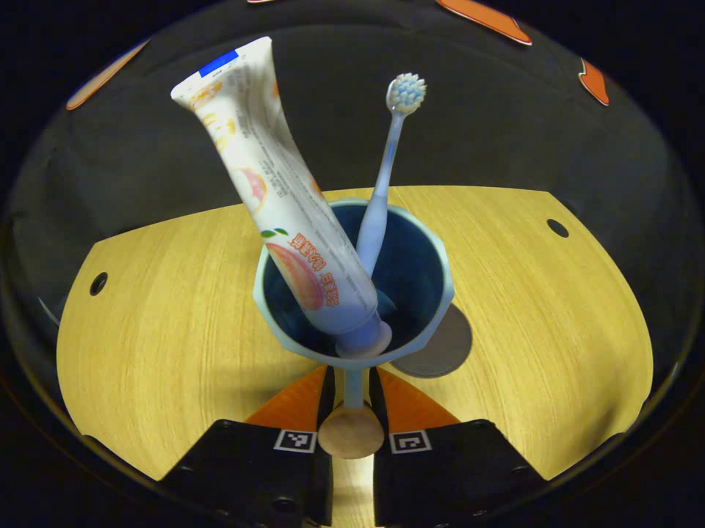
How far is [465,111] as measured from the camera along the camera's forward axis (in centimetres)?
24.3

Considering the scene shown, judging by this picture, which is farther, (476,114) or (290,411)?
(476,114)

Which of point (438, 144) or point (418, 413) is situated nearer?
point (418, 413)

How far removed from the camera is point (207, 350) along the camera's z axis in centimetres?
18.7

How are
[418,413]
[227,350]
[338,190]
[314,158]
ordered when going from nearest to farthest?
[418,413] → [227,350] → [314,158] → [338,190]

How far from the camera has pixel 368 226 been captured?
0.350 feet

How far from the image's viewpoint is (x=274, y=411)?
0.08m

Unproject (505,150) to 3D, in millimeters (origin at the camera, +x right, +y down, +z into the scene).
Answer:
(283, -237, 315)

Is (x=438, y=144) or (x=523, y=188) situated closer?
(x=438, y=144)

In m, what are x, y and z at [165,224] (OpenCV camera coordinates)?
(-0.343, -0.086, 0.327)

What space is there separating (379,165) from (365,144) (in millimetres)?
49

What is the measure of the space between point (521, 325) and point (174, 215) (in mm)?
550

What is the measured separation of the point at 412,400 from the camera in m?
0.09

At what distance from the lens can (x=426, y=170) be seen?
35.1 centimetres

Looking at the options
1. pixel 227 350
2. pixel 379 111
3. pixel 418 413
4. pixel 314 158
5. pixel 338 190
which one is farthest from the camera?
pixel 338 190

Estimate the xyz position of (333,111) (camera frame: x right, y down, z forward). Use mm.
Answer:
(-21, -217, 234)

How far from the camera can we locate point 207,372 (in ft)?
0.56

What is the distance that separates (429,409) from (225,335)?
0.665 feet

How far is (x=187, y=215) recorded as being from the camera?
338 mm

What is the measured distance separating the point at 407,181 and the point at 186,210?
0.39 m

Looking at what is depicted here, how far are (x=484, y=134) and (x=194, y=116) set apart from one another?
1.386ft

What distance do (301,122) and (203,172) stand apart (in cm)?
16.5

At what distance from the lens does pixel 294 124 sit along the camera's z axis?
0.792ft
